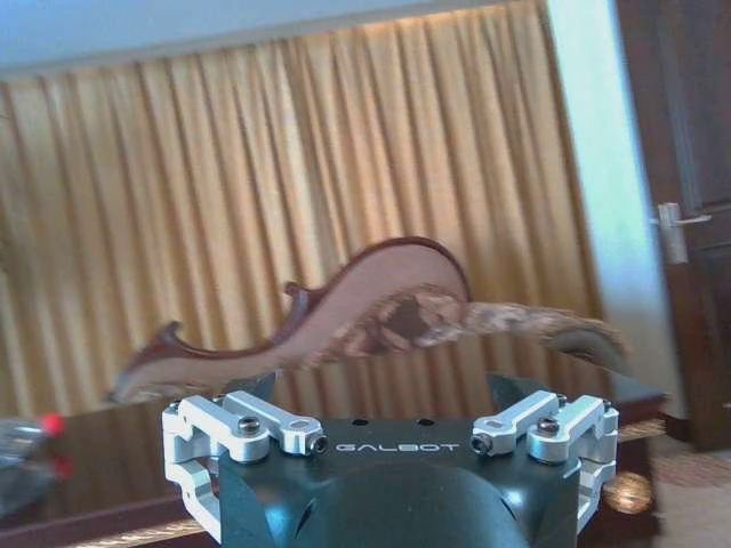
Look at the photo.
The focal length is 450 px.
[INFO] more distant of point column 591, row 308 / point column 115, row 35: point column 591, row 308
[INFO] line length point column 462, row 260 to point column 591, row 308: 0.8 m
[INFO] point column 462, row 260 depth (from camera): 2.6 m
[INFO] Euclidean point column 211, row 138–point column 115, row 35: 0.6 m
